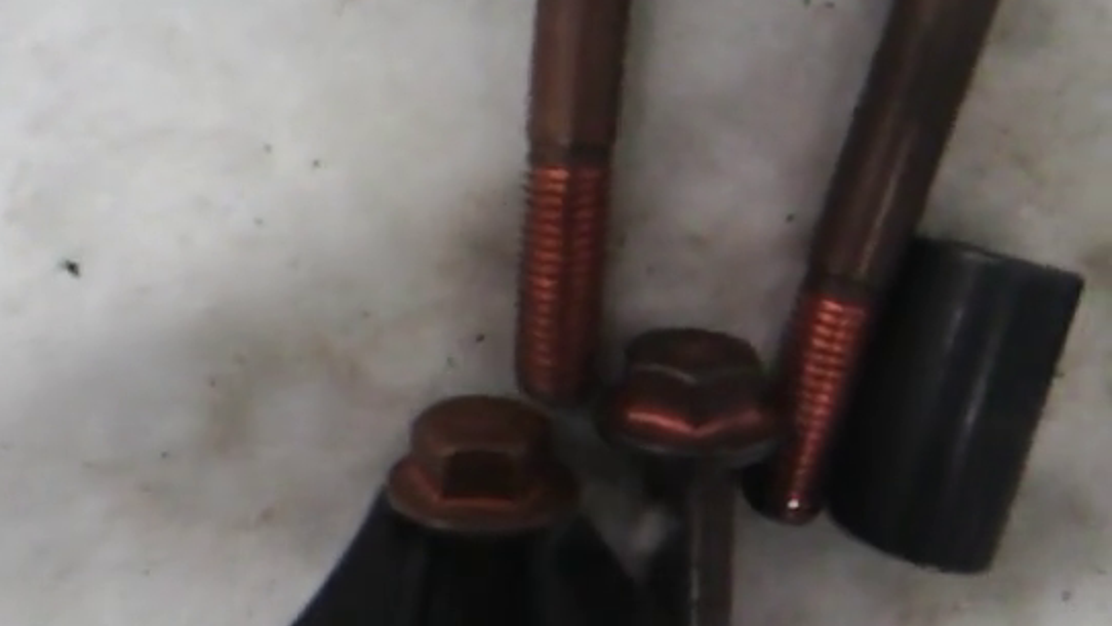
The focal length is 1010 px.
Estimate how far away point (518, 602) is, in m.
0.105
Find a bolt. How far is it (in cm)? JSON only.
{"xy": [479, 462], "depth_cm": 10.3}
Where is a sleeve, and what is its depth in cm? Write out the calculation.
Pixel: (961, 407)
Edge pixels: (896, 555), (995, 253)
Apparent span = sqrt((995 - 896)^2 + (555 - 253)^2) = 318 px
Physical span: about 3.3 cm
Distance = focal length * physical span / apparent span = 1010 * 3.3 / 318 = 10.5 cm
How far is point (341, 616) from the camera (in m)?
0.085
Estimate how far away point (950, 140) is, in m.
0.113
